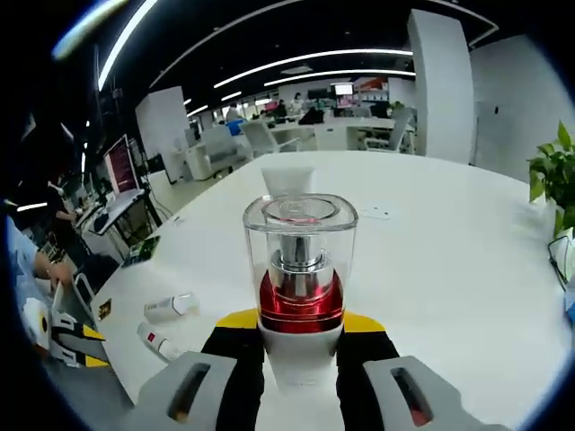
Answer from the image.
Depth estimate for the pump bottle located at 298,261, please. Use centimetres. Around 6.7 centimetres
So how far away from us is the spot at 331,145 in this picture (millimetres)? Around 2065 millimetres
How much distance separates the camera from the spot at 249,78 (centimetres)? Around 429.9 centimetres
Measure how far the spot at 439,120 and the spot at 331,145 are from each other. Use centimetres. Around 152.4 centimetres
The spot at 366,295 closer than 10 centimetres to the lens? Nope
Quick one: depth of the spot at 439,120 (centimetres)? Around 165.2 centimetres
